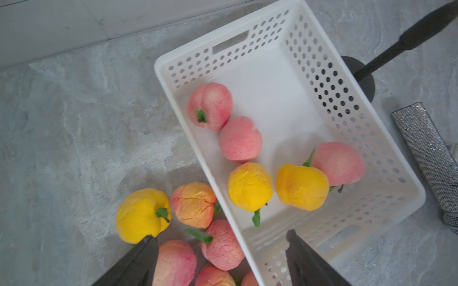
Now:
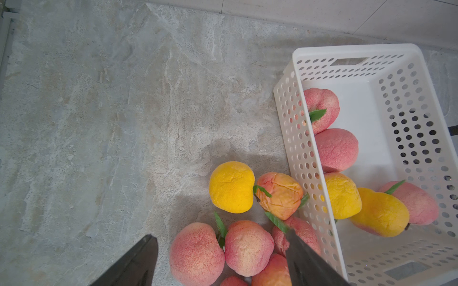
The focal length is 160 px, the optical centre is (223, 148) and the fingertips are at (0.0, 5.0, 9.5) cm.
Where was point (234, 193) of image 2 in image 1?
[129, 228]
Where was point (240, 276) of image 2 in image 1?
out of view
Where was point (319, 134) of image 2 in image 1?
[222, 129]
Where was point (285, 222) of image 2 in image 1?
[206, 230]
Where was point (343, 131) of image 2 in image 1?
[238, 120]
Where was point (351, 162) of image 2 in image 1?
[254, 148]
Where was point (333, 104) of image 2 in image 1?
[215, 98]
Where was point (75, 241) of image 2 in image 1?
out of view
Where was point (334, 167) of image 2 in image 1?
[240, 159]
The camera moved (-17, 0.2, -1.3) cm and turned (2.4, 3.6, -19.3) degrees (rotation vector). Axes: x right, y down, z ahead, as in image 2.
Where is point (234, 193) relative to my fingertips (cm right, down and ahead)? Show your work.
Match in image 1: (129, 228)
Lens distortion: small
With the camera's turn undone = (129, 228) rotated by (-2.4, -3.6, 19.3) degrees = (89, 200)
Disparity in x = 89 − 234 = -145 px
Pixels from centre = 89 − 223 = -134 px
Depth = (focal length × move right − pixels from centre × move ahead) / disparity = (160 × (-17) − (-134) × (-1.3)) / (-145) = (-2720 − 174.2) / (-145) = -2894.2 / (-145) = 20.0 cm
Right of the camera ≈ 1.3 cm
Down from the camera ≈ 5.3 cm
From the fingertips = (right, down, depth) − fingertips = (1.3, 5.3, 20.0) − (0.0, 5.0, 9.5) = (1.3, 0.3, 10.5) cm
Would the fingertips close on that exact spot? no
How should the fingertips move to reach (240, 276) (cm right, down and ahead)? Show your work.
Match in image 1: out of view, so can't triangulate
Depth by eye ≈ 23.6 cm
Right of the camera ≈ 2.6 cm
Down from the camera ≈ 17.7 cm
From the fingertips = (right, down, depth) − fingertips = (2.6, 17.7, 23.6) − (0.0, 5.0, 9.5) = (2.6, 12.7, 14.1) cm
Would the fingertips close on that exact spot? no
